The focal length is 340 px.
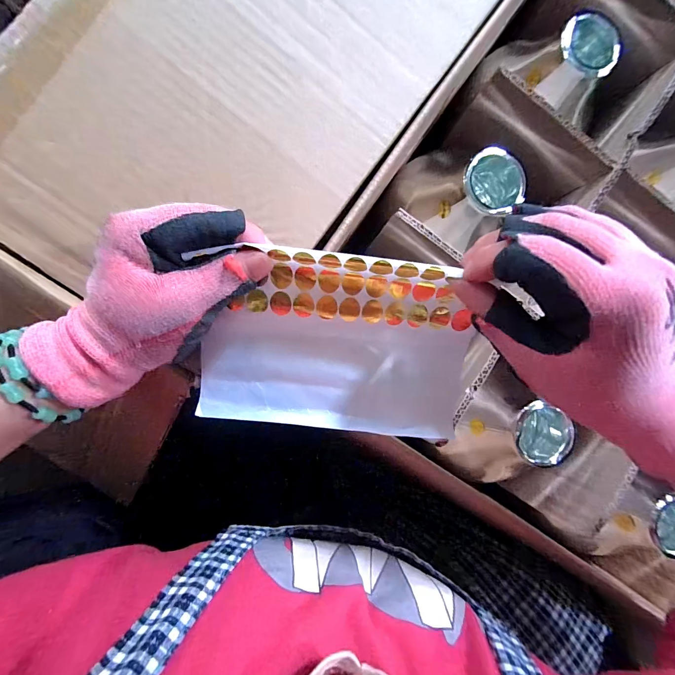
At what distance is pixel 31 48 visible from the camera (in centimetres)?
20.2

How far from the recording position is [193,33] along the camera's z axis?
218mm

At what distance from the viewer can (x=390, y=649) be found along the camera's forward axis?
7.78 inches

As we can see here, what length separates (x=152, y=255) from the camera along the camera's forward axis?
0.160 metres

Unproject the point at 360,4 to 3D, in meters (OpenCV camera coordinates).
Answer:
(0.016, -0.228, 0.236)

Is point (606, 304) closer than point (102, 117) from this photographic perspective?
Yes

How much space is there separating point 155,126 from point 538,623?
47.1 cm

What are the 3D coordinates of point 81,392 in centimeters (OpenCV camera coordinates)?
(-12.9, 2.8, 17.3)

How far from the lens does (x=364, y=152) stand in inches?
9.37

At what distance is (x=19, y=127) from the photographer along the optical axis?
204 mm

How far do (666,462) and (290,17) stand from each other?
1.087 ft

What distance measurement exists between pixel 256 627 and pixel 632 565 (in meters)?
0.389

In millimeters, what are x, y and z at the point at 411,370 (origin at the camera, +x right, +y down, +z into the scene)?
(46, 20, 215)

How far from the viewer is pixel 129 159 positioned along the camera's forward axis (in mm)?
217

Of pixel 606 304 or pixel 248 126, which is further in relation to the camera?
pixel 248 126

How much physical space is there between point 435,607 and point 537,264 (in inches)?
8.84

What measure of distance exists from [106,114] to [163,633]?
29.1cm

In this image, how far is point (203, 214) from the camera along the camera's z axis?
0.519 ft

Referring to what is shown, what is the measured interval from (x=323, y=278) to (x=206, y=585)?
0.187 metres

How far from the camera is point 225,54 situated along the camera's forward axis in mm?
222
